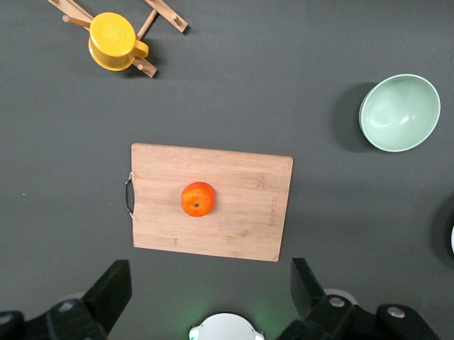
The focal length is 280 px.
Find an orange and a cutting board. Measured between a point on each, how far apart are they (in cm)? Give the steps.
Orange: at (197, 195), depth ≈ 52.7 cm
Cutting board: at (243, 227), depth ≈ 59.5 cm
Gap across the image ≈ 11.8 cm
Depth gap = 59.5 - 52.7 = 6.8 cm
Total distance = sqrt(gap across the image^2 + depth gap^2) = sqrt(11.8^2 + 6.8^2) = 13.6 cm
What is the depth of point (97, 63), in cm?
48.3
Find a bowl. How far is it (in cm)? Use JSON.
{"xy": [399, 111], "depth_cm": 51.9}
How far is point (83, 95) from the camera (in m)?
0.553
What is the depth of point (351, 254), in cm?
61.0
